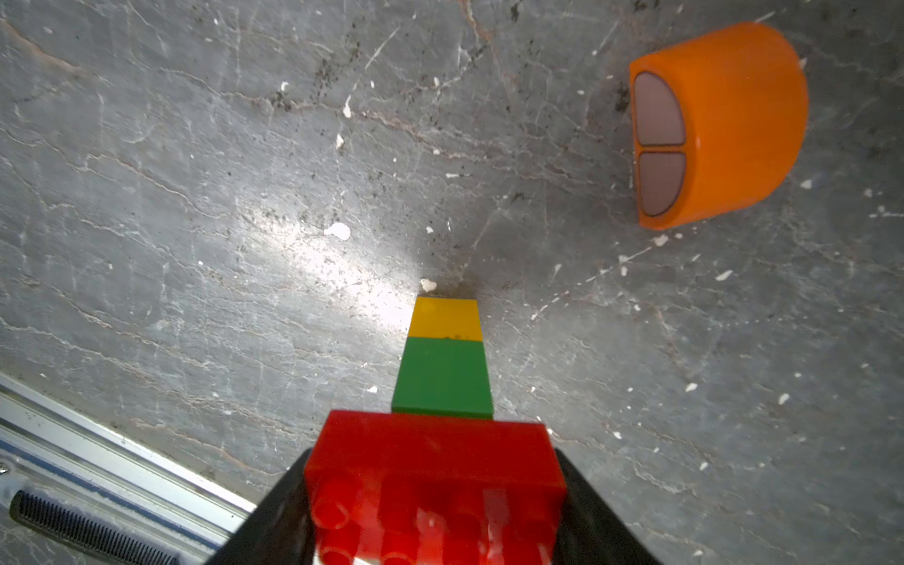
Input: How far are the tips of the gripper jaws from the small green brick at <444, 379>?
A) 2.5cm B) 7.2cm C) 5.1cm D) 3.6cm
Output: A) 2.5cm
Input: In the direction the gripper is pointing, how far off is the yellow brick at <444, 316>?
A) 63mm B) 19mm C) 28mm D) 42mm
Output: A) 63mm
